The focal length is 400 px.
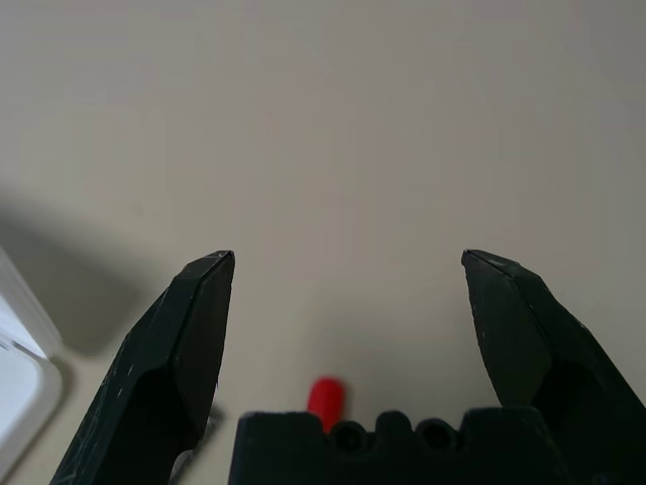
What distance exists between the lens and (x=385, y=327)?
21.5 centimetres

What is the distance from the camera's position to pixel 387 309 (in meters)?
0.219

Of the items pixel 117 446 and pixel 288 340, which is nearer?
pixel 117 446

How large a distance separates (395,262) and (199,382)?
6.38 inches

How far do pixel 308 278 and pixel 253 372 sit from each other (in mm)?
60

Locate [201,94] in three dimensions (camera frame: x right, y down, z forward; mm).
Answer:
(-90, -115, 310)

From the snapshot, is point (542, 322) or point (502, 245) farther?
point (502, 245)

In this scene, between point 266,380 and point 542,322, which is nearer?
point 542,322

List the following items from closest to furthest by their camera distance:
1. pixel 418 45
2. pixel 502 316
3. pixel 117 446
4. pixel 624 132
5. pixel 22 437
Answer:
1. pixel 117 446
2. pixel 502 316
3. pixel 22 437
4. pixel 624 132
5. pixel 418 45

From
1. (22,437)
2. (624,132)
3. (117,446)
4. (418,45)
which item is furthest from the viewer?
(418,45)

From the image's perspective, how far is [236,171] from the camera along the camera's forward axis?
27.2cm

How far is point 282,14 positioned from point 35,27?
22.8 cm

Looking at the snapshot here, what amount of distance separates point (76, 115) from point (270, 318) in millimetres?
229

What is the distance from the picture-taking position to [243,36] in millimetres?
342

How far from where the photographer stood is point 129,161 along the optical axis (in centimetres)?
28.1

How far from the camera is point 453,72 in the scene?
30.7cm

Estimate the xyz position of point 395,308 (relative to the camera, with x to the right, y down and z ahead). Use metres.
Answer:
(0.043, 0.037, 0.220)

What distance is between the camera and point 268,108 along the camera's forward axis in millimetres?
299

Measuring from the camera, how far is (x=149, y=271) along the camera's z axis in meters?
0.240

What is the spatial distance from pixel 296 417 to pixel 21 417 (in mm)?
210

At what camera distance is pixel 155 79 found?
0.321 m

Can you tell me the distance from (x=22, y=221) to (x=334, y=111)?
22.5cm

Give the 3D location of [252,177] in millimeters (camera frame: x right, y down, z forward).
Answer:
(-43, -44, 269)
